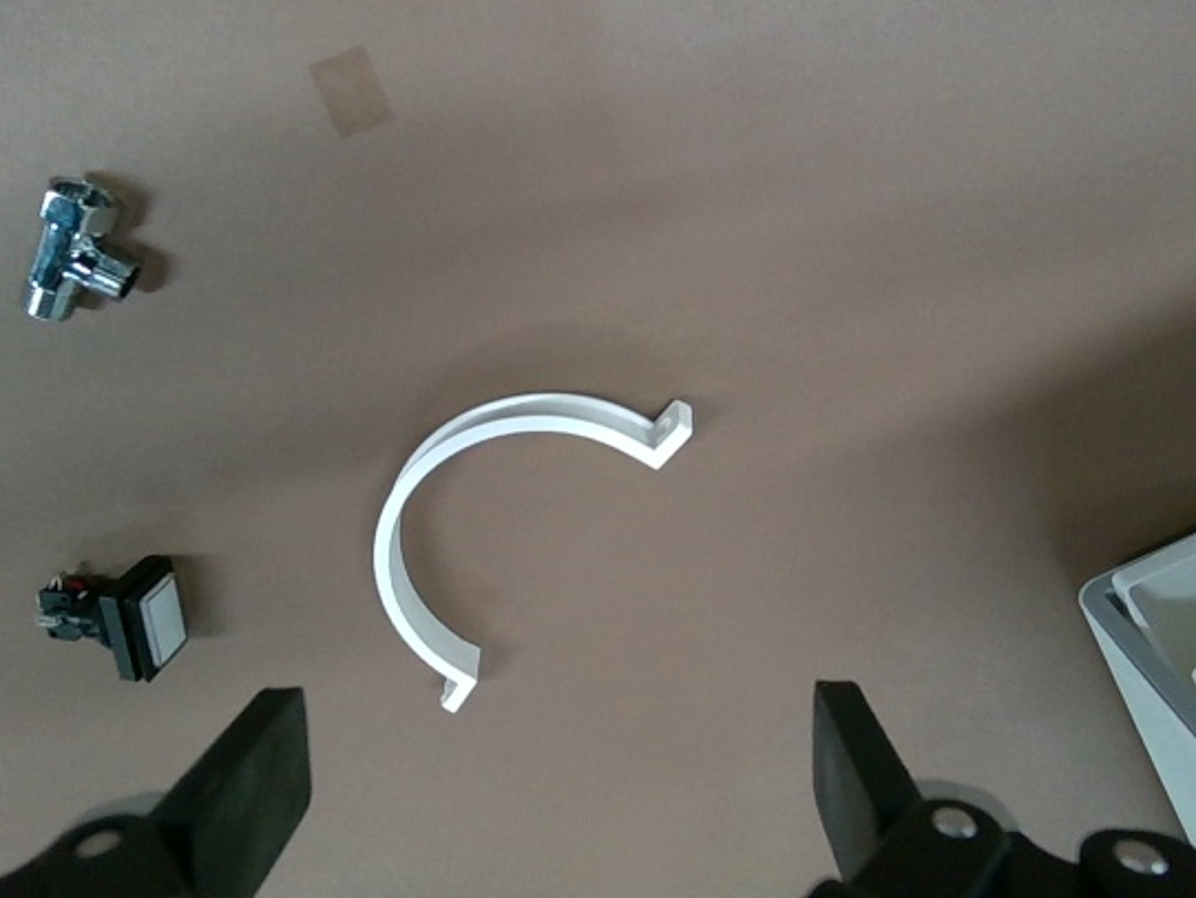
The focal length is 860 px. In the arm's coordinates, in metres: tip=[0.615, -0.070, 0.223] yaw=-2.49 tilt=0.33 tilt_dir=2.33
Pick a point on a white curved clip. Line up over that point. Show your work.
White curved clip: at (405, 600)
Spot straight below the gripper: (575, 308)
Error right in the picture ≈ -0.087 m
Error up in the picture ≈ -0.141 m
Picture right, in the arm's axes = (cos(yaw), sin(yaw)) = (cos(-2.49), sin(-2.49)) = (-0.795, -0.606)
Picture up, in the arm's axes = (-sin(yaw), cos(yaw)) = (0.606, -0.795)
Move = error right × picture right + error up × picture up = -0.087 × (-0.795, -0.606) + (-0.141) × (0.606, -0.795) = (-0.016, 0.165) m
New position = tip + move = (0.615, -0.070) + (-0.016, 0.165) = (0.599, 0.095) m
Distance to move = √((-0.016)² + 0.165²) = 0.166 m
Lined up before moving (within 0.02 m)? 0.166 ≥ 0.02, so no
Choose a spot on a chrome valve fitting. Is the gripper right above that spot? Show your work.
Chrome valve fitting: at (71, 248)
Spot straight below the gripper: (575, 308)
Error right in the picture ≈ -0.199 m
Error up in the picture ≈ 0.036 m
Picture right, in the arm's axes = (cos(yaw), sin(yaw)) = (cos(-2.49), sin(-2.49)) = (-0.795, -0.606)
Picture up, in the arm's axes = (-sin(yaw), cos(yaw)) = (0.606, -0.795)
Move = error right × picture right + error up × picture up = -0.199 × (-0.795, -0.606) + 0.036 × (0.606, -0.795) = (0.180, 0.092) m
New position = tip + move = (0.615, -0.070) + (0.180, 0.092) = (0.795, 0.022) m
Distance to move = √(0.180² + 0.092²) = 0.202 m
Lined up (within 0.02 m)? 0.202 ≥ 0.02, so no
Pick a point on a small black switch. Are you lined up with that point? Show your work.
Small black switch: at (122, 615)
Spot straight below the gripper: (575, 308)
Error right in the picture ≈ -0.212 m
Error up in the picture ≈ -0.131 m
Picture right, in the arm's axes = (cos(yaw), sin(yaw)) = (cos(-2.49), sin(-2.49)) = (-0.795, -0.606)
Picture up, in the arm's axes = (-sin(yaw), cos(yaw)) = (0.606, -0.795)
Move = error right × picture right + error up × picture up = -0.212 × (-0.795, -0.606) + (-0.131) × (0.606, -0.795) = (0.089, 0.233) m
New position = tip + move = (0.615, -0.070) + (0.089, 0.233) = (0.704, 0.163) m
Distance to move = √(0.089² + 0.233²) = 0.249 m
Lined up (within 0.02 m)? 0.249 ≥ 0.02, so no
